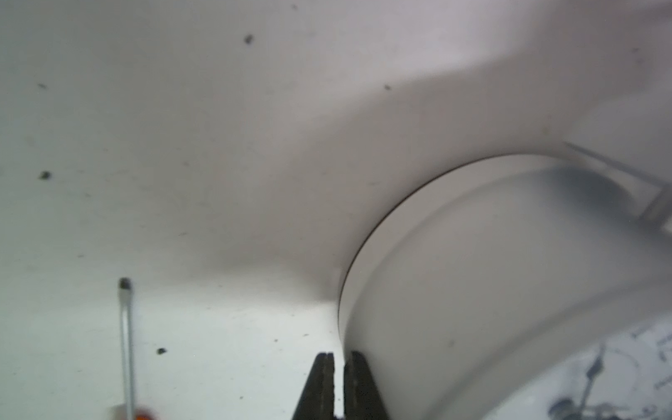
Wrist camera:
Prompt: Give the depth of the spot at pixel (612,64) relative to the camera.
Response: 81 millimetres

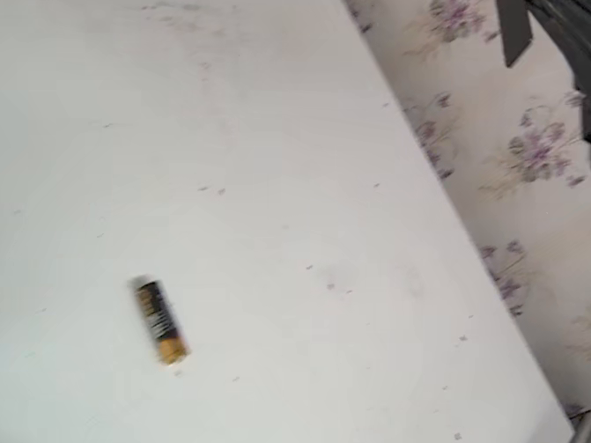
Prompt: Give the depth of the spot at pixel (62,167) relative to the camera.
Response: 418 millimetres

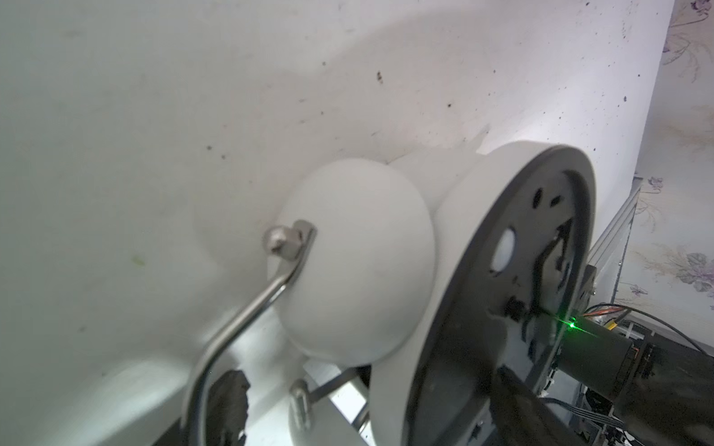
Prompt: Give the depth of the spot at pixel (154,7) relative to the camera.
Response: 62 millimetres

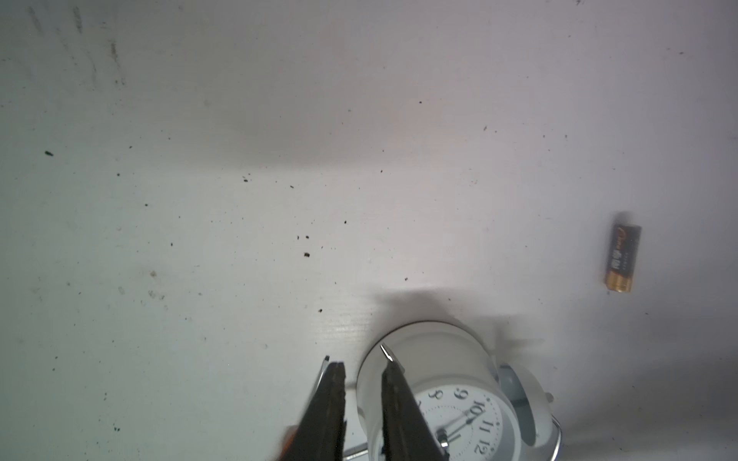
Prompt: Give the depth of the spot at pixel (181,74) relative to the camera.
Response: 171 millimetres

